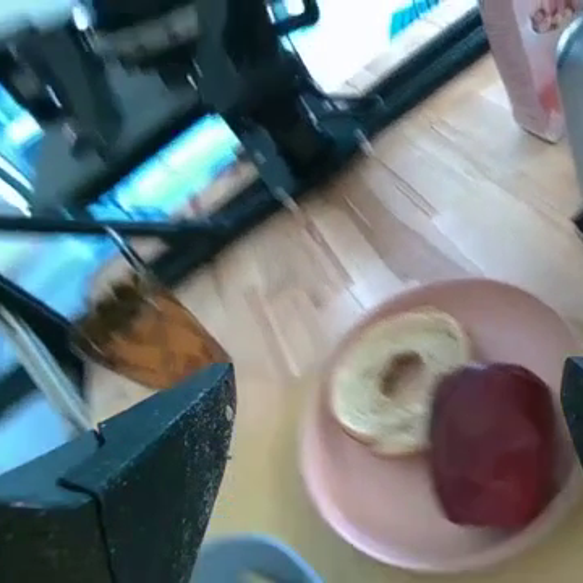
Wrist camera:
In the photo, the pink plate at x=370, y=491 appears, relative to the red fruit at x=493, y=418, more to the left.
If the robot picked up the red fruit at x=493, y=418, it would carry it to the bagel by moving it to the left in the frame.
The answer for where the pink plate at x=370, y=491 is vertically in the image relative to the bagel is down.
